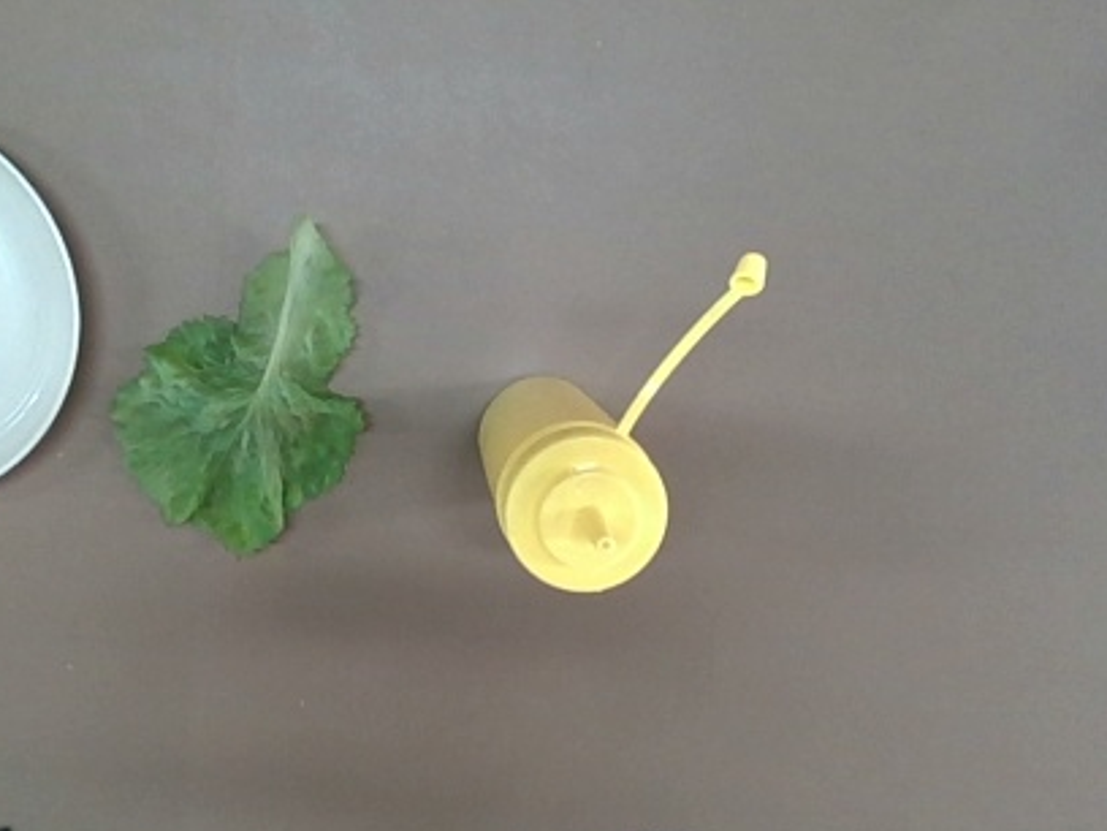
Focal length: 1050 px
- If a robot asked for the leftmost of the yellow squeeze bottle near (581, 503) and the leaf picked the yellow squeeze bottle near (581, 503), did it make a mistake?
Options: no | yes
- yes
- To stop the leaf from being pushed sideways into the yellow squeeze bottle near (581, 503), which side of the leaf should a stopper go on, left or right, as the camera sees it?
Options: right | left
- right
